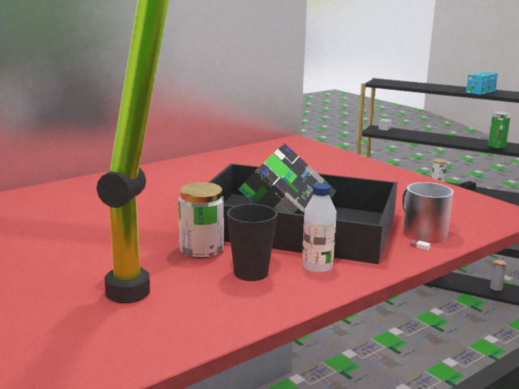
Question: How far does the camera sit from the jar at (201, 220)? [metres] A rough figure will do.
Answer: 1.2

Question: What's the straight distance from the mug at (426, 211) over to the jar at (201, 220)? [metres] A rough figure will do.
Answer: 0.4

Question: Of the cup at (251, 240) and the mug at (426, 211), which is a longer way from the camera?
Answer: mug

Question: From the camera, how far is the box at (283, 182)? [metres] A rough figure will do.
Answer: 1.3

